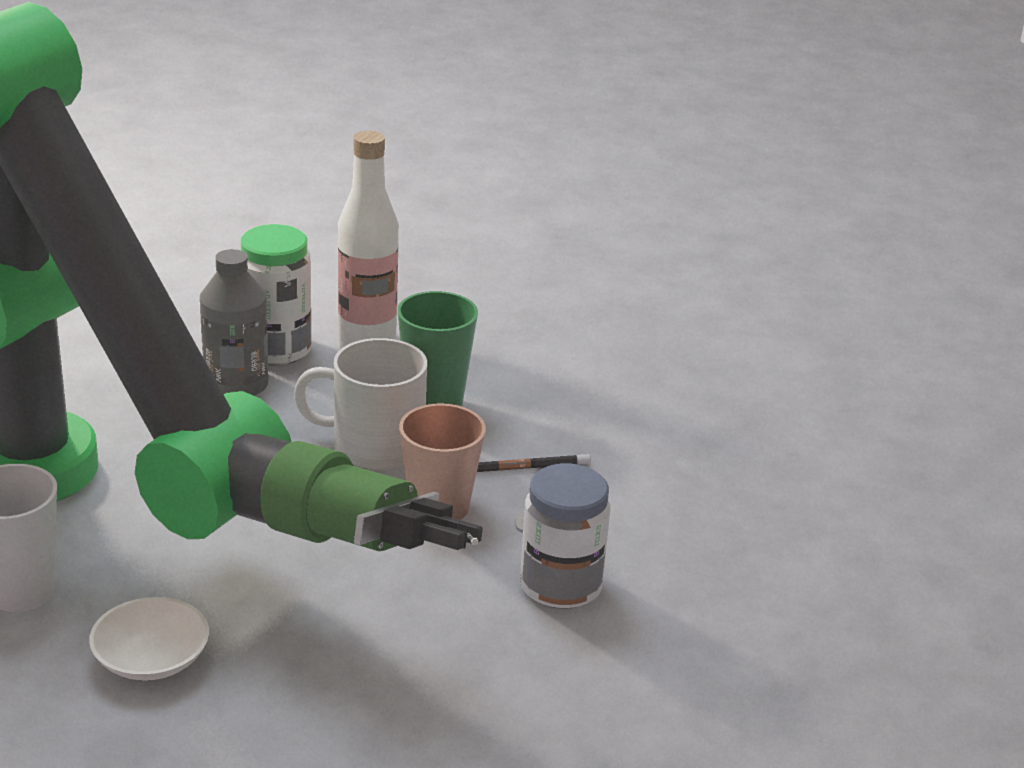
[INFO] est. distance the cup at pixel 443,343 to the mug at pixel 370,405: 0.10 metres
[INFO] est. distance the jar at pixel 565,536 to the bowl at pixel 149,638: 0.34 metres
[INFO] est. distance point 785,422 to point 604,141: 0.68 metres
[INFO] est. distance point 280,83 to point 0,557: 1.15 metres
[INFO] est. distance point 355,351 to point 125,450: 0.23 metres
